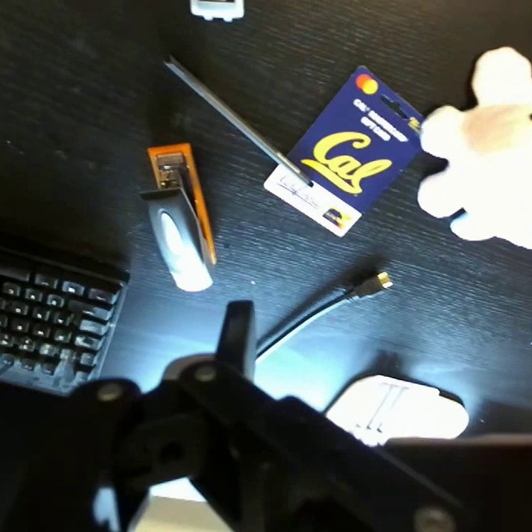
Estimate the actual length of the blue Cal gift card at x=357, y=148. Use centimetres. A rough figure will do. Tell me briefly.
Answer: close to 13cm
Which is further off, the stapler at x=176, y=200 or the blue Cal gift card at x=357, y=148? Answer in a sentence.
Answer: The blue Cal gift card is further away.
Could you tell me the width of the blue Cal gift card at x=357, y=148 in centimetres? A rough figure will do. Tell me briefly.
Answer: Maybe 9cm.
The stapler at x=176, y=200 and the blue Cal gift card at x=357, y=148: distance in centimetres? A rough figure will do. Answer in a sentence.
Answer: It's about 17cm.
